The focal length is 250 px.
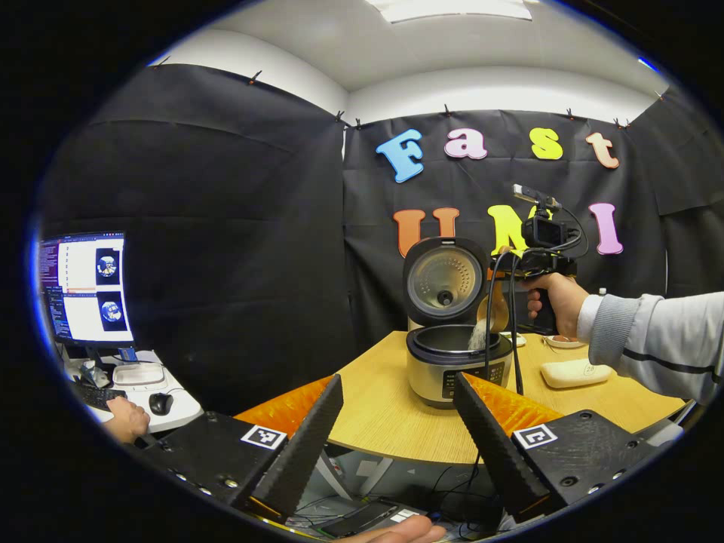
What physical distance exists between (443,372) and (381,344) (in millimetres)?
502

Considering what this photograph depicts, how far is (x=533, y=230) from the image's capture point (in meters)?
0.278

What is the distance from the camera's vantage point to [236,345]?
0.796 metres

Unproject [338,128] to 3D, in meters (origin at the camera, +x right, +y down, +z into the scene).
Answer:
(-0.181, -0.954, 1.183)

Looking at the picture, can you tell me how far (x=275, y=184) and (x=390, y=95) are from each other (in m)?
1.438

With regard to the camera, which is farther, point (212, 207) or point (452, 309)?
point (212, 207)

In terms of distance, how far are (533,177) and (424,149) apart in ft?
1.993

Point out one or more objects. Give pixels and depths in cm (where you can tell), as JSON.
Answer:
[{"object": "raised lid", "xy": [444, 277], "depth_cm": 57.1}, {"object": "tilted wooden spoon", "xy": [497, 314]}, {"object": "rice cooker", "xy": [459, 361], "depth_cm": 38.2}]

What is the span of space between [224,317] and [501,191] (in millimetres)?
1366

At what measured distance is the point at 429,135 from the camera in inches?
43.04

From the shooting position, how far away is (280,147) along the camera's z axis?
914 millimetres

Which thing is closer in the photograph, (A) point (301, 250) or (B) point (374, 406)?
(B) point (374, 406)

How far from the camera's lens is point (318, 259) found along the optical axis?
3.649ft

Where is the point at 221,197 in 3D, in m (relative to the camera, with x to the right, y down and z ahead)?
(-0.542, -0.307, 0.745)

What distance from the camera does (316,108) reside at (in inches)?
40.20

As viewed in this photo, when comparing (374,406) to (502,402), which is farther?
(374,406)

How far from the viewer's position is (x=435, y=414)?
0.387 m

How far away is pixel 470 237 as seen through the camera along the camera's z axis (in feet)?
3.406
